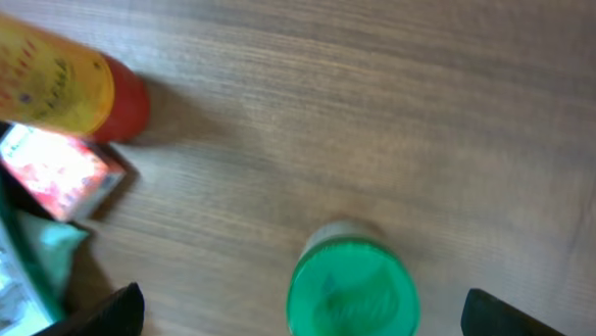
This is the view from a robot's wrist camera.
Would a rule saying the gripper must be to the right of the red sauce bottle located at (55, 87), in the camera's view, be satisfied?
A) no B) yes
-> B
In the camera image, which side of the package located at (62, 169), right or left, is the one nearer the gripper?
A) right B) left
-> A
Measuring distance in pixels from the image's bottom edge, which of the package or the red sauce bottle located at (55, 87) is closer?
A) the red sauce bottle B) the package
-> B
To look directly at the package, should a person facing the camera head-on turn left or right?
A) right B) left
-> A
